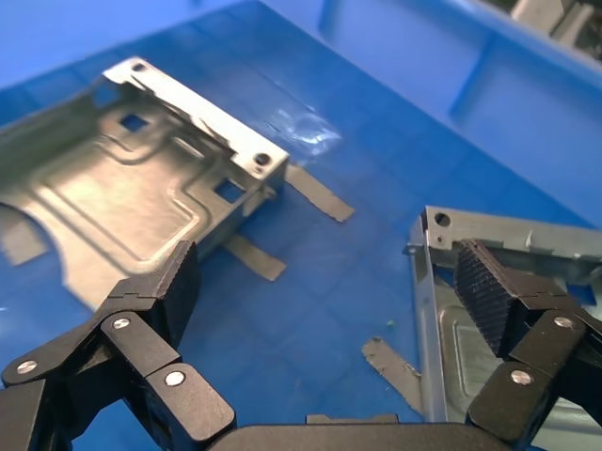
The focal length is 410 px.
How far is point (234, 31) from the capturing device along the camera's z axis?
0.419m

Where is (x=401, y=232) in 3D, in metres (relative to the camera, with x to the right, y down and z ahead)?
(0.077, 0.005, 0.313)

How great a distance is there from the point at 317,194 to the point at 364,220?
0.042 m

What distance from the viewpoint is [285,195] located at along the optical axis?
31.5cm

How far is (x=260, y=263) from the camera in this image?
0.278m

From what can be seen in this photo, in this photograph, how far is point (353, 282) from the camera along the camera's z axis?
0.925 feet

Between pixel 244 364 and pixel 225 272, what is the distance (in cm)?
6.2

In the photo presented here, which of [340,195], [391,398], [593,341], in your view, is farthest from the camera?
[340,195]

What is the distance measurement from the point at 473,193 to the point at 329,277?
15.9 centimetres

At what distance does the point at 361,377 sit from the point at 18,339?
0.197 meters

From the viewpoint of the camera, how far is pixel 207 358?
0.238 meters

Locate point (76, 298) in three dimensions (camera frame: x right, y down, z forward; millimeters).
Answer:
(-134, 44, 245)

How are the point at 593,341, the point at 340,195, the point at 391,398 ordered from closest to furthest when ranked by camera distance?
1. the point at 593,341
2. the point at 391,398
3. the point at 340,195

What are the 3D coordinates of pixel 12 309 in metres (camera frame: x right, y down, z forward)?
(-0.167, 0.049, 0.236)

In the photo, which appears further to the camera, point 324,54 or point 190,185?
point 324,54

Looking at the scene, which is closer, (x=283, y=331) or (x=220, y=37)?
(x=283, y=331)

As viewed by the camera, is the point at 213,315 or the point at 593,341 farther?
the point at 213,315

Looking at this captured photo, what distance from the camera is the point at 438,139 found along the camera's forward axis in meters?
0.379

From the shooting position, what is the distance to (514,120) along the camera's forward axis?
0.349 m

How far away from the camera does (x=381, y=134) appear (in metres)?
0.370

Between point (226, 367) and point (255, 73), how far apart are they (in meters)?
0.275

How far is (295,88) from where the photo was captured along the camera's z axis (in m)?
0.390

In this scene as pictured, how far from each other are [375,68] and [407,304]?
0.248 metres
